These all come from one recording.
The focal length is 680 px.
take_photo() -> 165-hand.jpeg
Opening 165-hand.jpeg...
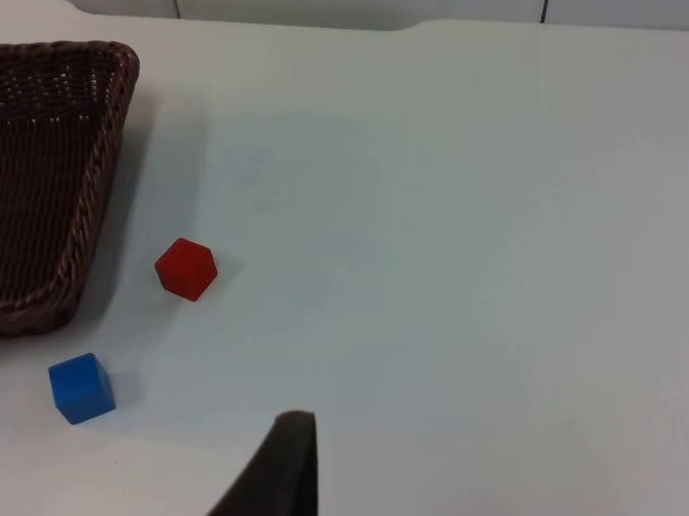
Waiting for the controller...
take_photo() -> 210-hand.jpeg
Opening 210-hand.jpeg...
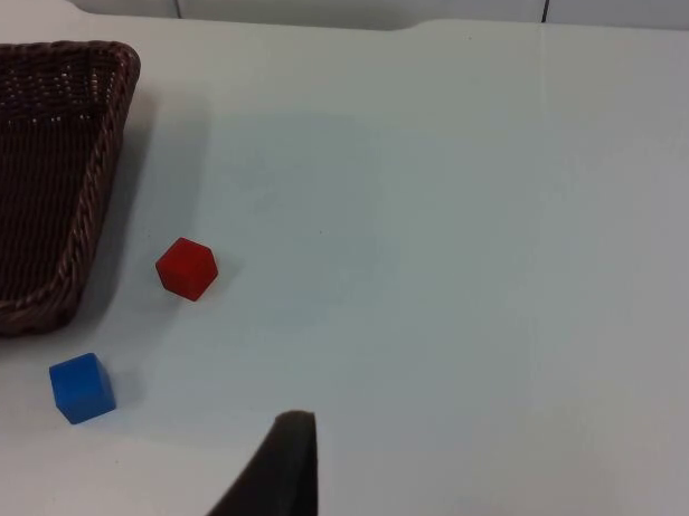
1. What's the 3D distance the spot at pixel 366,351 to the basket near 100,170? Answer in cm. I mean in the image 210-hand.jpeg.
Approx. 22.9cm
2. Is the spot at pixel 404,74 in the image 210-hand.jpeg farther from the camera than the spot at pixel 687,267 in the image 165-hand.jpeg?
Yep
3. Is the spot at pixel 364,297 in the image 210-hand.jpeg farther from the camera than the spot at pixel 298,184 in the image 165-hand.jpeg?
Nope
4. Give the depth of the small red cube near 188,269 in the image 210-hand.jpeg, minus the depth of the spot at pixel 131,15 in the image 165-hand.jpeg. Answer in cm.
-31.1cm
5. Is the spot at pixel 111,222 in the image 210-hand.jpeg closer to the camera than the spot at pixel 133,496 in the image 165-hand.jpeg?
Nope
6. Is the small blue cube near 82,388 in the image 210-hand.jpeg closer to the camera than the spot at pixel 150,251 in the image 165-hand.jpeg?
Yep
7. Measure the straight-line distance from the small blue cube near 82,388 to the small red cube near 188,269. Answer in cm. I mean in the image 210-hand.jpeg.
Approx. 10.7cm
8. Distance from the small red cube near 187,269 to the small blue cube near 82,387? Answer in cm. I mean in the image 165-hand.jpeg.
Approx. 10.7cm
